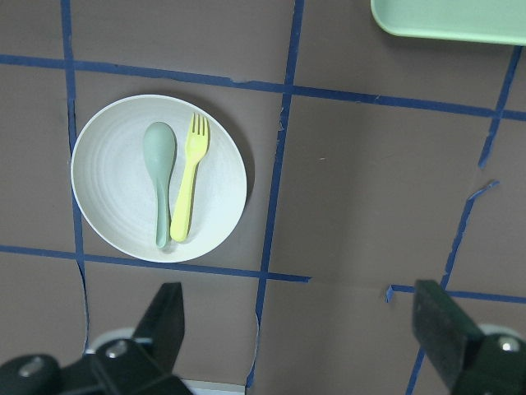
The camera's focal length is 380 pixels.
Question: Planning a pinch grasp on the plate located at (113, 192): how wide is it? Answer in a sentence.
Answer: I'd say 0.197 meters.

